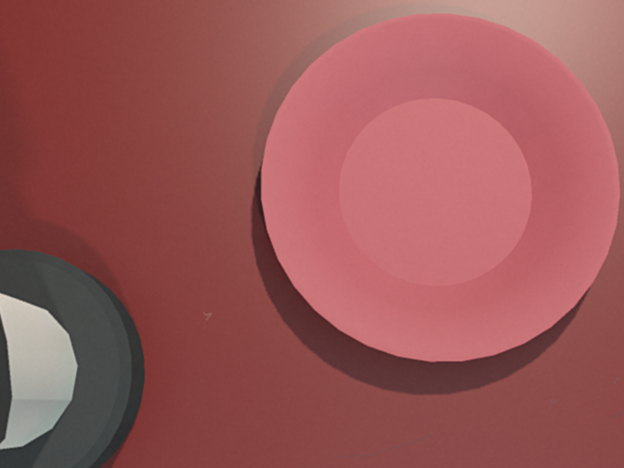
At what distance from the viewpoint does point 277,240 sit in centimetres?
39.8

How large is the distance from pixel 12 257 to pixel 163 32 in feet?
0.413

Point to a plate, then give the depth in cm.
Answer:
[440,187], 41.7 cm

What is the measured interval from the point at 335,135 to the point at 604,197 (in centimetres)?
11.6

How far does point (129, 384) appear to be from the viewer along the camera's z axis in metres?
0.378

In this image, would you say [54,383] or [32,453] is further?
[32,453]

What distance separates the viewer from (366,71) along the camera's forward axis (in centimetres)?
41.7

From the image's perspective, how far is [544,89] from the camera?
412 millimetres

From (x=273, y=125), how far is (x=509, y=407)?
0.509 feet

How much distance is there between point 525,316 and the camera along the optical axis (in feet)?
1.290

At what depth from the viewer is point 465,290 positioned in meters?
0.407

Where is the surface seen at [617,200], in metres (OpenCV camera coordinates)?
(0.127, -0.014, 0.398)

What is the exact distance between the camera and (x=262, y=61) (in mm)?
433

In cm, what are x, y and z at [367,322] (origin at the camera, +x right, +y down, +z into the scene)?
(2.3, 3.7, 39.4)

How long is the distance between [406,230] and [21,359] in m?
0.176

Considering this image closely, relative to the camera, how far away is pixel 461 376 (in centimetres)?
40.7

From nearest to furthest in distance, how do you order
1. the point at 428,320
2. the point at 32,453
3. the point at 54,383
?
the point at 54,383, the point at 32,453, the point at 428,320

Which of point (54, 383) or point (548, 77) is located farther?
point (548, 77)
